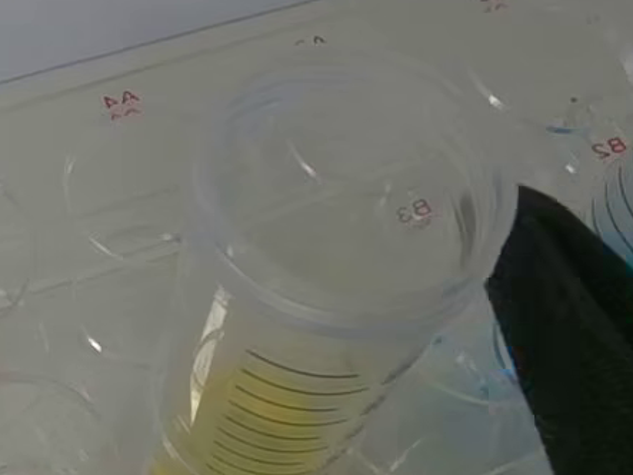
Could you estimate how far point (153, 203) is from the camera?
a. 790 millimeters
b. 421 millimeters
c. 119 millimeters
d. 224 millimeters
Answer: d. 224 millimeters
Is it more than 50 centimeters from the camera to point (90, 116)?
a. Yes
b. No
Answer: b. No
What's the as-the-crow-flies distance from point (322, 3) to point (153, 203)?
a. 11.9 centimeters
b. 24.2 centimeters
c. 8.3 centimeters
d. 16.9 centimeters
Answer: c. 8.3 centimeters
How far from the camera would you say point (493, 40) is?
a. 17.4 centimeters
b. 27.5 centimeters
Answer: b. 27.5 centimeters
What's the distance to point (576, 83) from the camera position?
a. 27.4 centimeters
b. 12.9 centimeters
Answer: a. 27.4 centimeters
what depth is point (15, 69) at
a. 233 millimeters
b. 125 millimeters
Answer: a. 233 millimeters
